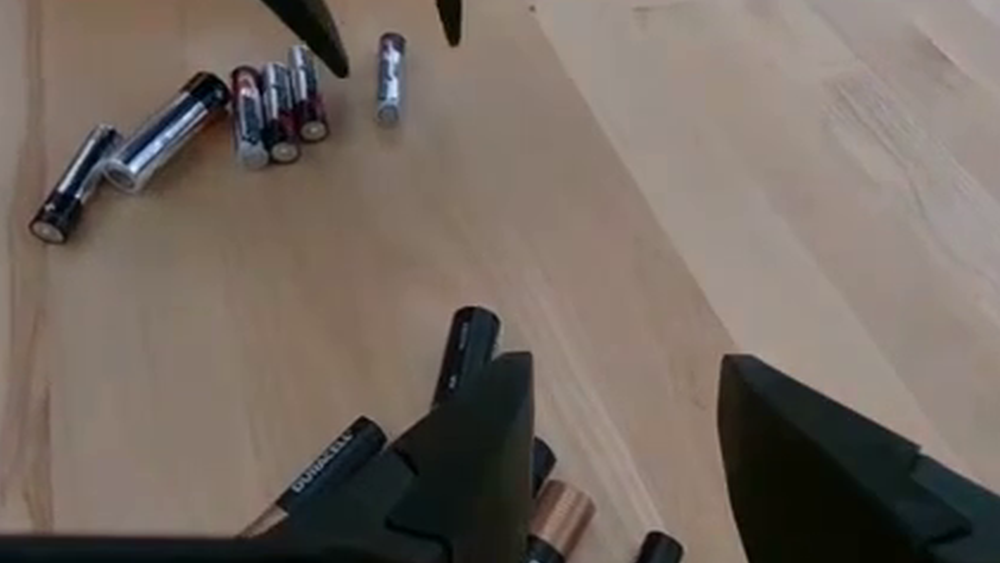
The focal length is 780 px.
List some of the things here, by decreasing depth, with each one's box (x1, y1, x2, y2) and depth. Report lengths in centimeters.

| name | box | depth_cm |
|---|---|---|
| silver and black battery | [375, 33, 406, 126] | 29.5 |
| silver and black battery | [230, 67, 271, 171] | 25.9 |
| silver and black battery | [102, 71, 230, 192] | 24.9 |
| silver and black battery | [31, 124, 121, 245] | 22.3 |
| black and copper battery | [432, 306, 501, 406] | 21.5 |

